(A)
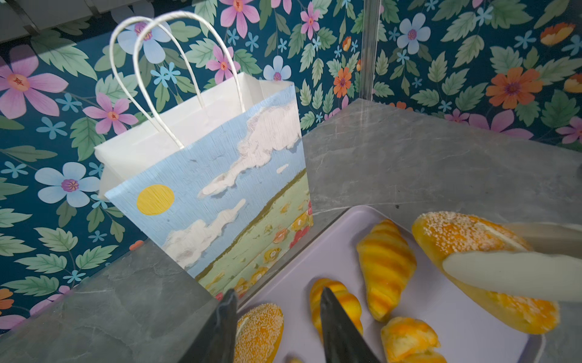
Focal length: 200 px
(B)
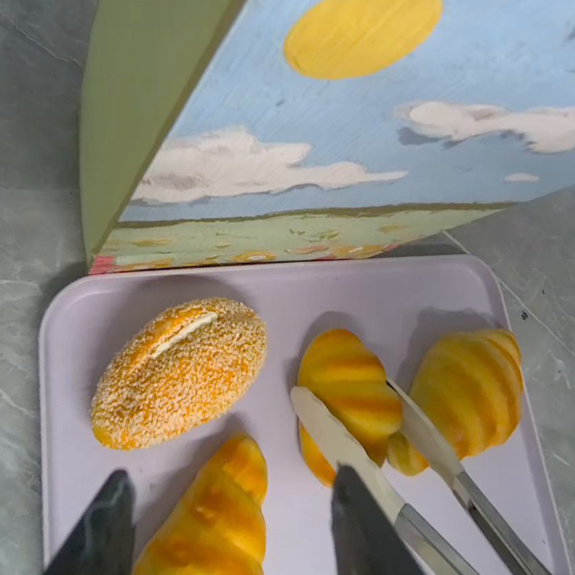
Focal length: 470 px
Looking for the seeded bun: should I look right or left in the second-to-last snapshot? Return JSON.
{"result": "right"}
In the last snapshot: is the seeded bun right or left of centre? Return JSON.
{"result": "left"}
